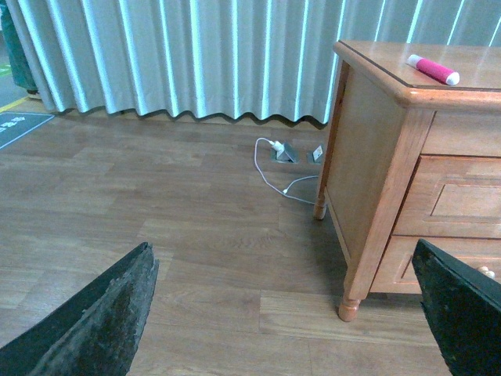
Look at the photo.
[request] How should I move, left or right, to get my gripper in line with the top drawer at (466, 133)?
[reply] Right
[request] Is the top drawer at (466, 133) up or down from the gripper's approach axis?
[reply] Down
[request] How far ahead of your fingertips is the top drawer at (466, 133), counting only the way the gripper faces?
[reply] 32.2 centimeters
